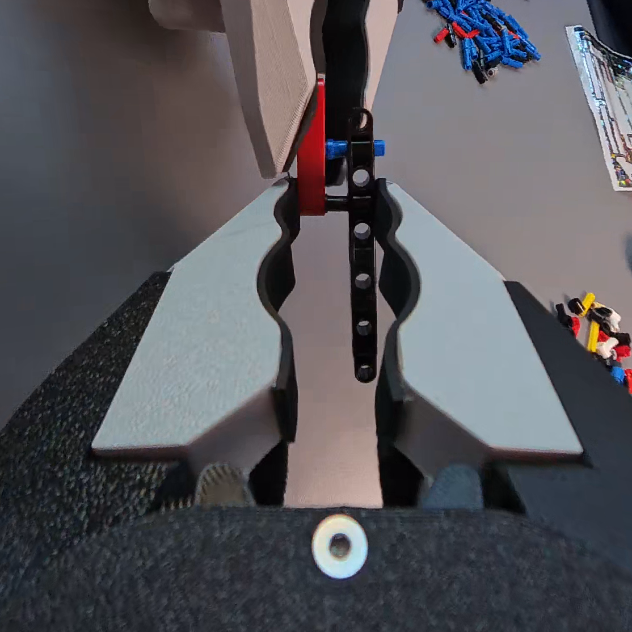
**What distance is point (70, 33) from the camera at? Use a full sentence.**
The depth at point (70, 33) is 162 millimeters.

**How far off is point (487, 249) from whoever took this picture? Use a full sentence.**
Relative to the camera, point (487, 249) sits at a depth of 261 millimeters.

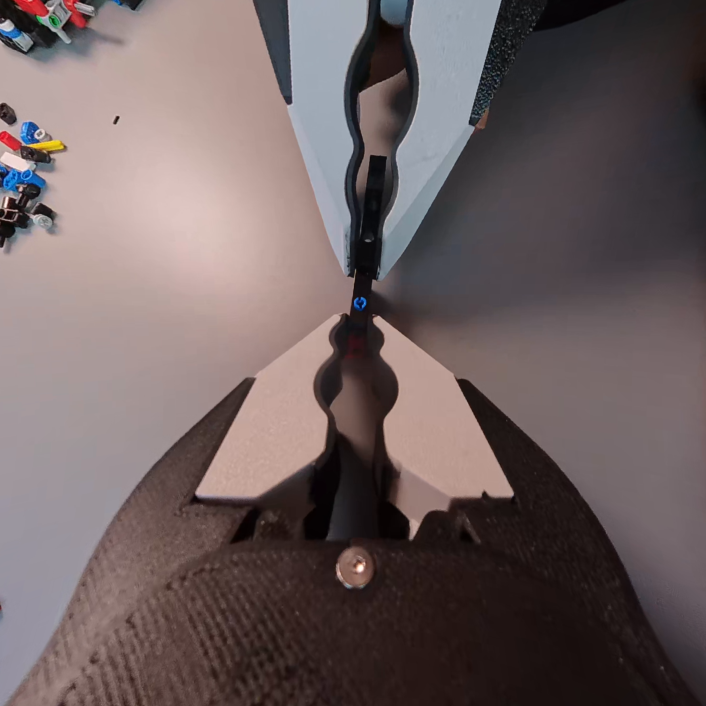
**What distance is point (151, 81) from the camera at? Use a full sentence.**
The depth at point (151, 81) is 209 millimeters.

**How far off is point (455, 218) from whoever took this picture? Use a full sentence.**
Relative to the camera, point (455, 218) sits at a depth of 162 millimeters.

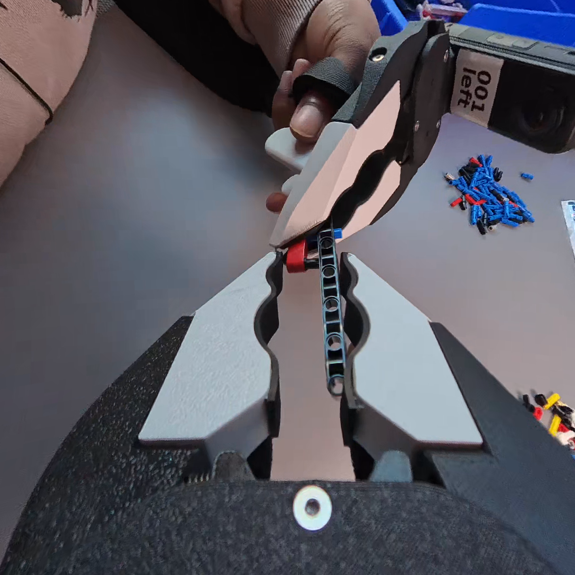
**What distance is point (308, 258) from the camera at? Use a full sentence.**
The depth at point (308, 258) is 148 millimeters.

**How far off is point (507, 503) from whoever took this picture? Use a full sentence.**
Relative to the camera, point (507, 503) sits at a depth of 51 millimeters.

